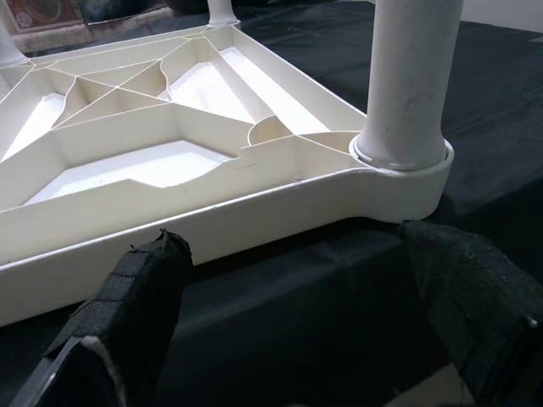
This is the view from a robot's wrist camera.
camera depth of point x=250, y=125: 22.8 centimetres
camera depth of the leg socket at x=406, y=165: 16.1 centimetres
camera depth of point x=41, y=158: 26.1 centimetres
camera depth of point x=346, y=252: 17.3 centimetres
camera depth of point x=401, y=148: 15.9 centimetres
